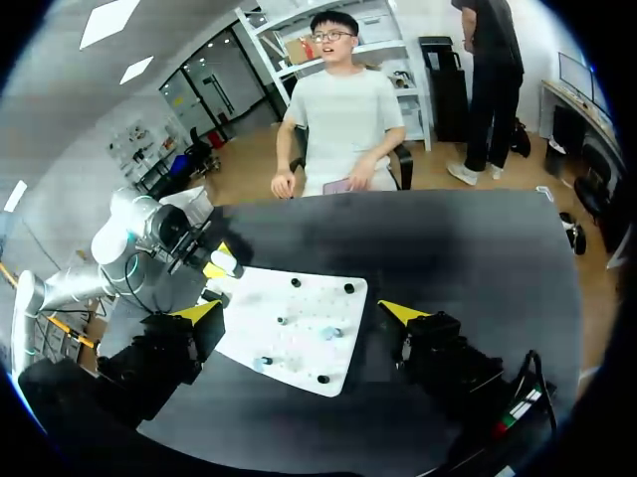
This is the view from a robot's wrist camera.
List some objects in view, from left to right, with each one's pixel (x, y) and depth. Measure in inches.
1. white plastic bin: [195, 203]; 20.9 in
2. black office chair: [199, 154]; 126.2 in
3. white board: [300, 330]; 10.0 in
4. black office chair: [404, 156]; 28.6 in
5. white metal shelf: [408, 91]; 50.6 in
6. white metal shelf: [415, 136]; 67.5 in

